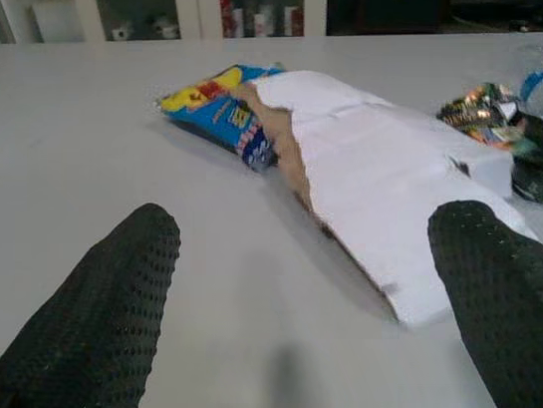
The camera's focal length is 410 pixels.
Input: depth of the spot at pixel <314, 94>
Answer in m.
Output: 0.309 m, roughly.
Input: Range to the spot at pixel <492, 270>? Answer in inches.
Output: Roughly 2.9 in.
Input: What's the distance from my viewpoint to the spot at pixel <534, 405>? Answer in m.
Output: The spot at pixel <534, 405> sits about 0.064 m away.
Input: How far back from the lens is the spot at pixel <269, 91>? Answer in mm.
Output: Roughly 304 mm.
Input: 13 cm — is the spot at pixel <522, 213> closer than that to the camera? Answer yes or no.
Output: No.
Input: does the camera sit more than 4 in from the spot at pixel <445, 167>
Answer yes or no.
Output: Yes.
